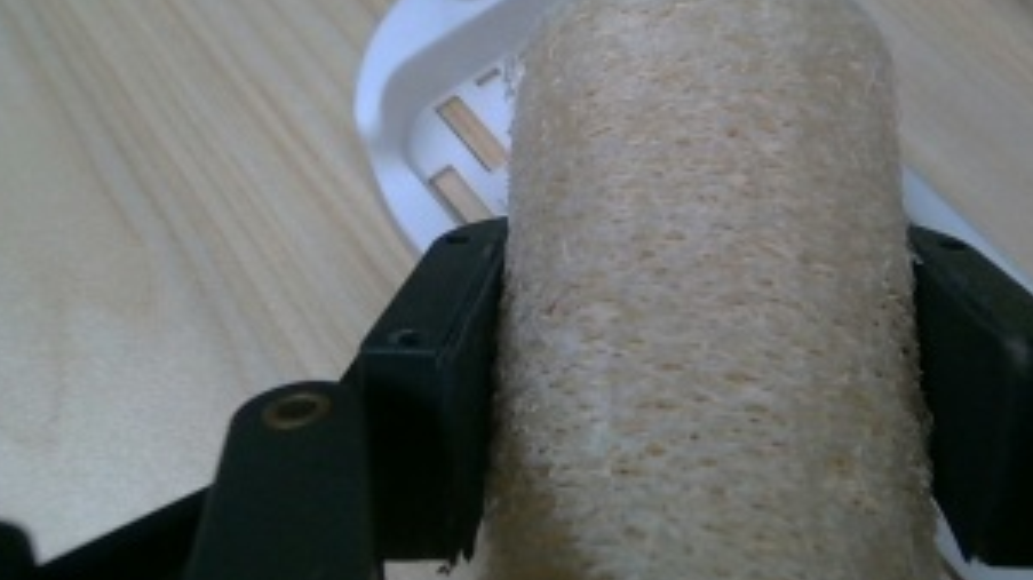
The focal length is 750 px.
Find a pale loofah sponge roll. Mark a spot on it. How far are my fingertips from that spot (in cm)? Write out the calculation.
Where the fingertips would meet: at (679, 262), depth ≈ 11.2 cm
Pale loofah sponge roll: at (701, 324), depth ≈ 5.9 cm
Forward = object depth − fingertip depth = 5.9 − 11.2 = -5.3 cm
Right of the fingertips ≈ -0.2 cm
Down from the fingertips ≈ 0.2 cm
Distance = √(forward² + right² + down²) = √((-5.3)² + (-0.2)² + 0.2²) = 5.3 cm
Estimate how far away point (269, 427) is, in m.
0.061
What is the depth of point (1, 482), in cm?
11.1
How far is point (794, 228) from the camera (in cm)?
6.2
